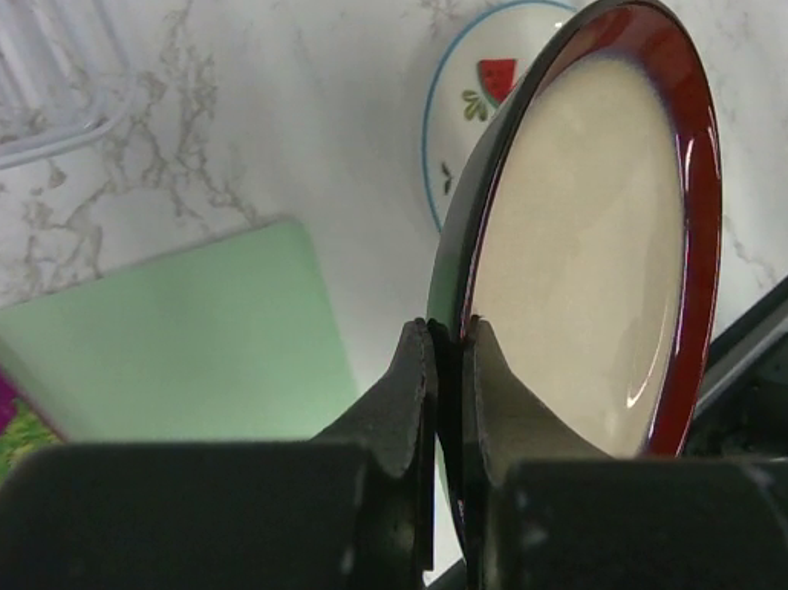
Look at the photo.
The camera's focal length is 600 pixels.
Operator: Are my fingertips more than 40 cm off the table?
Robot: Nope.
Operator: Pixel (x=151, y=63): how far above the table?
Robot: 0.0 cm.
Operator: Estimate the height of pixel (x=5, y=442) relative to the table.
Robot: 2.4 cm.
